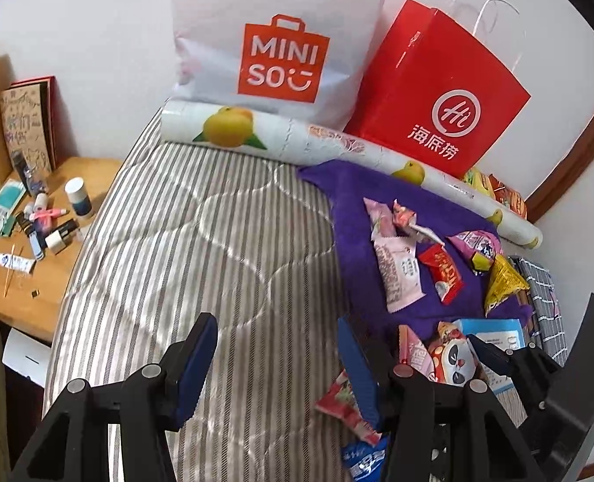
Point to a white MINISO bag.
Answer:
(282, 43)

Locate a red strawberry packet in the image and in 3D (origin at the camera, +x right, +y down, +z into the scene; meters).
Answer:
(345, 404), at (0.040, 0.124, 0.177)

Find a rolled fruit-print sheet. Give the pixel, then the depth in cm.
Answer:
[325,139], 30.2 cm

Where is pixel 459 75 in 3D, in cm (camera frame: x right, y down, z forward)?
(22.1, -22.1, 25.9)

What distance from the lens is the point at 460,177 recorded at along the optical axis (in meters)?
0.415

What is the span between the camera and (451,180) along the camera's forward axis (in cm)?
36.6

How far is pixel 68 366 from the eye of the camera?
0.422 ft

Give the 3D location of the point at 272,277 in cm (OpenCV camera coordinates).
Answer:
(-2.2, 3.3, 24.1)

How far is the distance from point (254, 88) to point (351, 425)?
0.339 metres

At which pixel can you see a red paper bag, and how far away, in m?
(443, 91), 0.285 m

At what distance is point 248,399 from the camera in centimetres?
17.2

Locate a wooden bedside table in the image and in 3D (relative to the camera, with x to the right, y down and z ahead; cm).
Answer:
(57,283), at (-36.5, 6.2, 28.5)

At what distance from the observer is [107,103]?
36.2 cm

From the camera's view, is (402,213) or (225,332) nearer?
(225,332)

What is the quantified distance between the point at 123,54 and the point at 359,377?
1.704 feet

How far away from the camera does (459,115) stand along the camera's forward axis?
0.311 m

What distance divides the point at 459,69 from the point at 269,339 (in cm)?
39.1

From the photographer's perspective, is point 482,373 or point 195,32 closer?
point 482,373

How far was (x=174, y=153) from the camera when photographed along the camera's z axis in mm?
282

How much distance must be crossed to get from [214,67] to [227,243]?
0.198 meters

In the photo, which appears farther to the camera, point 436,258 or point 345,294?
point 436,258

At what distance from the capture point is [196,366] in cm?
8.1

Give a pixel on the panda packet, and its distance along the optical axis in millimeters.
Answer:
(454,360), 170 millimeters
